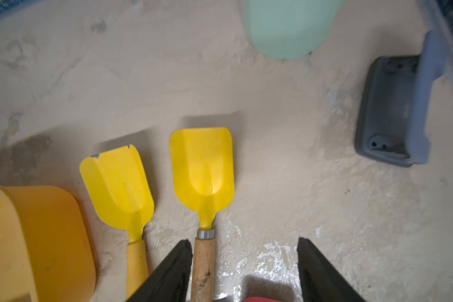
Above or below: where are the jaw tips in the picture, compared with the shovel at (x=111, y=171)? The jaw tips appear below the shovel at (x=111, y=171) in the picture.
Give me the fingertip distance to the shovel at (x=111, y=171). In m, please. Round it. Approximately 0.19 m.
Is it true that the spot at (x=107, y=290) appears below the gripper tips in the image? Yes.
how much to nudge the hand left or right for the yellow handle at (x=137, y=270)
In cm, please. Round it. Around 12 cm left.
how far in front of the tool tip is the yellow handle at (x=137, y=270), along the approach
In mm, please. 52 mm along the approach axis.
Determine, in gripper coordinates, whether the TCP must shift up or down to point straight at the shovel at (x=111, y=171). It's down in the gripper's frame.
